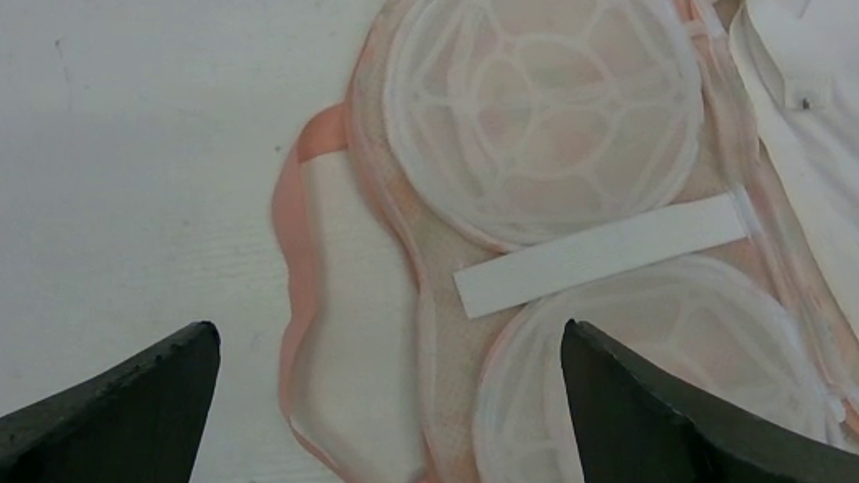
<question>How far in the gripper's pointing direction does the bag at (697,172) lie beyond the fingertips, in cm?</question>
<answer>13.4 centimeters</answer>
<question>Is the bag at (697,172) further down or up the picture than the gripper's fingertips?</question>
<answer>up</answer>
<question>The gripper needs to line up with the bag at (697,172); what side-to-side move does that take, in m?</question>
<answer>right: 0.132 meters</answer>
